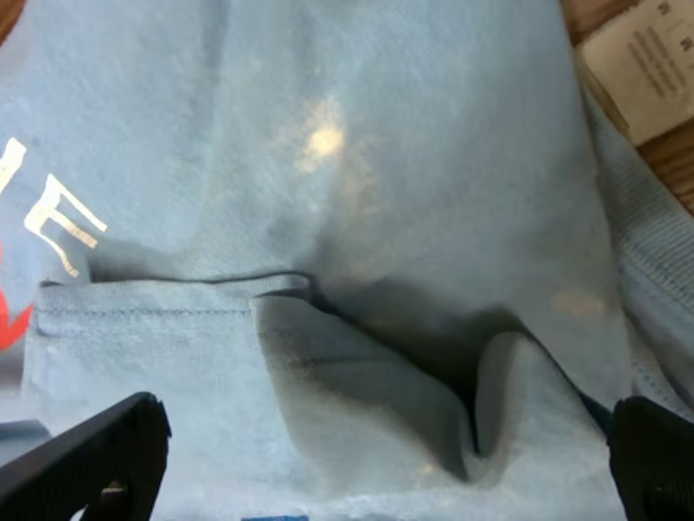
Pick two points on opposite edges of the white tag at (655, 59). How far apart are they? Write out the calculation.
Physical span ≈ 2.7 cm
Endpoints: (624, 13), (692, 115)
Span in pixels = √((692 − 624)² + (115 − 13)²) = 123 px
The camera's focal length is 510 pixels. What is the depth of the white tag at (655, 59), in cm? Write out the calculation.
Depth = focal length × physical span / span in pixels = 510 × 2.7 / 123 = 11.2 cm
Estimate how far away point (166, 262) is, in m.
0.164
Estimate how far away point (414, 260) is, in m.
0.141
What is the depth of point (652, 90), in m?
0.112
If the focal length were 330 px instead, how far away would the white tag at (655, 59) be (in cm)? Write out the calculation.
Depth = focal length × physical span / span in pixels = 330 × 2.7 / 123 = 7.2 cm
